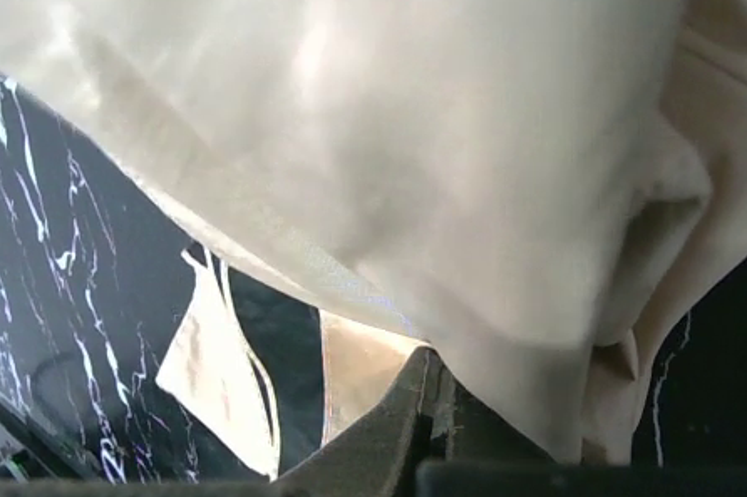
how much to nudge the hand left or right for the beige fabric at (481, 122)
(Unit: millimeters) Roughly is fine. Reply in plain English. 8 mm to the right, roughly.
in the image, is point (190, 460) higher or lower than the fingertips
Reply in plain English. In the image, point (190, 460) appears lower than the fingertips.
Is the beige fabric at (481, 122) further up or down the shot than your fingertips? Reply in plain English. In the shot, the beige fabric at (481, 122) appears further up.
